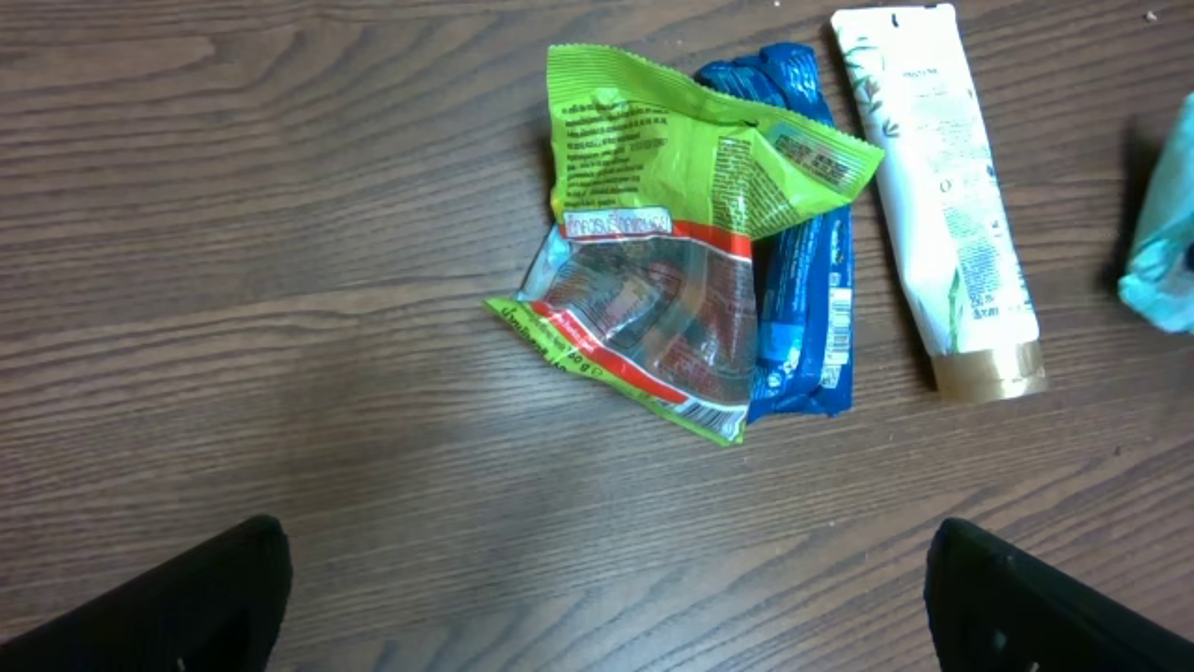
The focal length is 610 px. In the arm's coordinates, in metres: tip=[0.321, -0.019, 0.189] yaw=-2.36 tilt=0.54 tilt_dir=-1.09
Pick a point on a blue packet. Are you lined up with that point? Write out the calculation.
Blue packet: at (806, 310)
Going straight down, the gripper lands at: (523, 429)
Error right in the image: about 0.127 m
Error up in the image: about 0.057 m
Image right, in the arm's axes = (cos(yaw), sin(yaw)) = (cos(-2.36), sin(-2.36)) = (-0.710, -0.704)
Image up, in the arm's axes = (-sin(yaw), cos(yaw)) = (0.704, -0.710)
Move = error right * image right + error up * image up = 0.127 * (-0.710, -0.704) + 0.057 * (0.704, -0.710) = (-0.050, -0.130) m
Target = tip + move = (0.321, -0.019) + (-0.050, -0.130) = (0.271, -0.149) m
Length of the move = sqrt((-0.050)^2 + (-0.130)^2) = 0.139 m
Lined up (within 0.02 m)? 0.139 >= 0.02, so no
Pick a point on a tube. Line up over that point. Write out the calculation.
Tube: at (963, 282)
Going straight down, the gripper lands at: (523, 429)
Error right in the image: about 0.211 m
Error up in the image: about 0.074 m
Image right, in the arm's axes = (cos(yaw), sin(yaw)) = (cos(-2.36), sin(-2.36)) = (-0.710, -0.704)
Image up, in the arm's axes = (-sin(yaw), cos(yaw)) = (0.704, -0.710)
Move = error right * image right + error up * image up = 0.211 * (-0.710, -0.704) + 0.074 * (0.704, -0.710) = (-0.098, -0.201) m
Target = tip + move = (0.321, -0.019) + (-0.098, -0.201) = (0.223, -0.220) m
Length of the move = sqrt((-0.098)^2 + (-0.201)^2) = 0.224 m
Lined up before the move (within 0.02 m)? 0.224 >= 0.02, so no
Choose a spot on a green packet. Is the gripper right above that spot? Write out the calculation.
Green packet: at (698, 168)
Going straight down, the gripper lands at: (523, 429)
Error right in the image: about 0.065 m
Error up in the image: about 0.111 m
Image right, in the arm's axes = (cos(yaw), sin(yaw)) = (cos(-2.36), sin(-2.36)) = (-0.710, -0.704)
Image up, in the arm's axes = (-sin(yaw), cos(yaw)) = (0.704, -0.710)
Move = error right * image right + error up * image up = 0.065 * (-0.710, -0.704) + 0.111 * (0.704, -0.710) = (0.032, -0.125) m
Target = tip + move = (0.321, -0.019) + (0.032, -0.125) = (0.353, -0.144) m
Length of the move = sqrt(0.032^2 + (-0.125)^2) = 0.129 m
Lined up (within 0.02 m)? 0.129 >= 0.02, so no
